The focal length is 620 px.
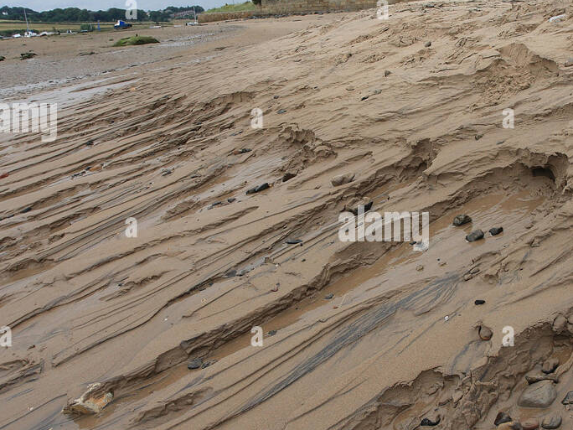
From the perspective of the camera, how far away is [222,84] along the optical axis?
35.7 ft

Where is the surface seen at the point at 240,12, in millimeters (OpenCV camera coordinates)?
(-2574, -12180, 39937)

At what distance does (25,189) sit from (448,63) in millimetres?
5657

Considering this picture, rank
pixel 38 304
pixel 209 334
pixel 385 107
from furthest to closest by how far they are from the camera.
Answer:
pixel 385 107 → pixel 38 304 → pixel 209 334

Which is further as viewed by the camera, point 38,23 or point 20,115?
point 38,23

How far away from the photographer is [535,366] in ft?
10.7

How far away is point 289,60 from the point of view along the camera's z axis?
10.8 meters

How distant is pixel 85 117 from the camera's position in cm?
1185

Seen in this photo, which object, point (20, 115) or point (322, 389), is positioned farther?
point (20, 115)

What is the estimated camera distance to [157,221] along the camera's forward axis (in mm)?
6512

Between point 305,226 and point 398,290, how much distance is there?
1382 millimetres

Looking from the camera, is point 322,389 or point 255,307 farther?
point 255,307

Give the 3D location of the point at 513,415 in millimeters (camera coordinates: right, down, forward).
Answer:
(1174, 1037, 3029)

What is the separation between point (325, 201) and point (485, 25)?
4330 mm

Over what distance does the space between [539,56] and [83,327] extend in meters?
4.94

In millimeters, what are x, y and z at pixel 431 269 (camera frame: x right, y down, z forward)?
(1032, 387, 4344)

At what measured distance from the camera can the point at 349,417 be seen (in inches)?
128

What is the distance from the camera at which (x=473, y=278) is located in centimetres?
404

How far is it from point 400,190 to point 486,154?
2.66 ft

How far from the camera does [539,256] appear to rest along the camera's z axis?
3935mm

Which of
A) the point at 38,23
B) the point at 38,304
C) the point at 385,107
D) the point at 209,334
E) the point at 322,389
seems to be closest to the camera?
the point at 322,389

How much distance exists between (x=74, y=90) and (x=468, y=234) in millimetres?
13169

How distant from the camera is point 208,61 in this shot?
48.5 feet
